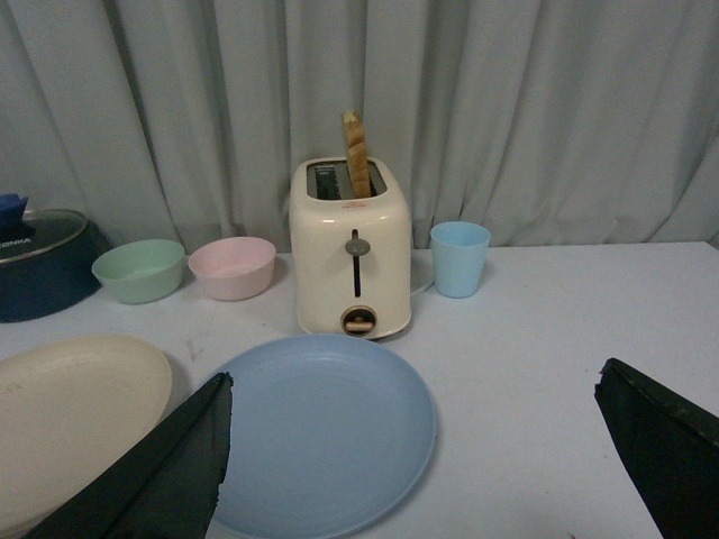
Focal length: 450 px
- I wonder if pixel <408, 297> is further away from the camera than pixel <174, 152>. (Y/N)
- N
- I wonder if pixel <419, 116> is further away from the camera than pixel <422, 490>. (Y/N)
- Y
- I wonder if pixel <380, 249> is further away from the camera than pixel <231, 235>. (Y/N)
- N
